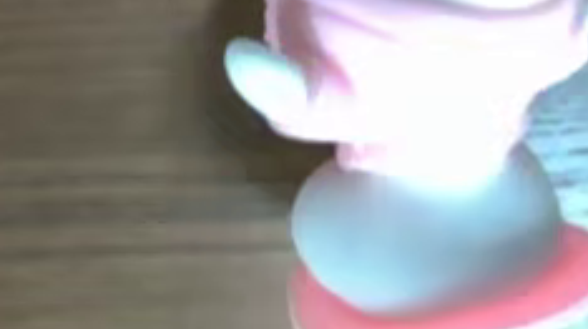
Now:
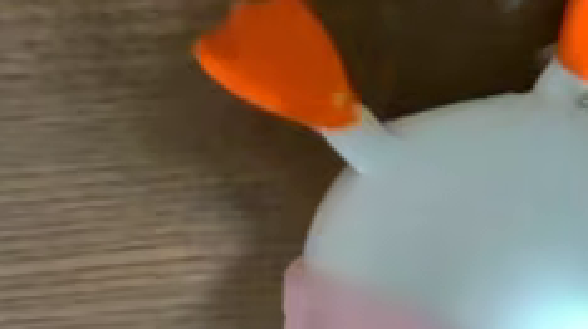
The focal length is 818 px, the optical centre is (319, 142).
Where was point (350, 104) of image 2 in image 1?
out of view
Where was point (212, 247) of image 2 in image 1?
out of view
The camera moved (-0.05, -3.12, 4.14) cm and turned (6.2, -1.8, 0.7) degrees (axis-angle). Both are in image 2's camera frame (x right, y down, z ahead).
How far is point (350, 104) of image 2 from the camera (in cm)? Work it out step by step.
In image 1: out of view, so can't triangulate
Depth ≈ 10.1 cm
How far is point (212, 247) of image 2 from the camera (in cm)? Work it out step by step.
In image 1: out of view, so can't triangulate
Depth ≈ 12.8 cm
